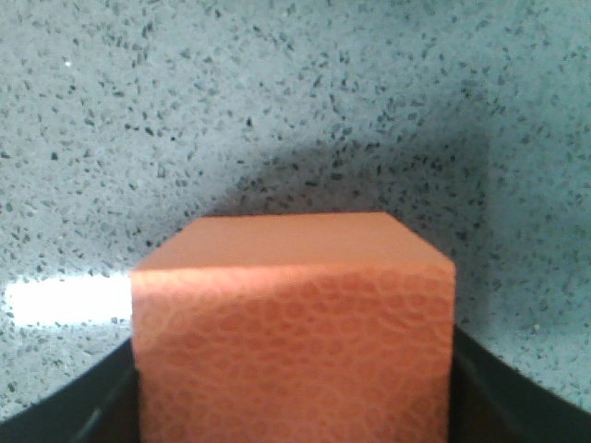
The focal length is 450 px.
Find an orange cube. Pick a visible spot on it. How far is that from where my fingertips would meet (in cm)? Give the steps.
Where the fingertips would meet: pixel (304, 335), depth ≈ 11.7 cm
Orange cube: pixel (286, 328), depth ≈ 8.3 cm
Ahead = object depth - fingertip depth = 8.3 - 11.7 = -3.4 cm
Right of the fingertips ≈ -0.4 cm
Down from the fingertips ≈ -1.1 cm
Straight-line distance = sqrt(ahead^2 + right^2 + down^2) = sqrt((-3.4)^2 + (-0.4)^2 + (-1.1)^2) = 3.6 cm
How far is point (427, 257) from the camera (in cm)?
8.6
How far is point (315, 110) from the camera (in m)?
0.14
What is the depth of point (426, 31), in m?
0.14
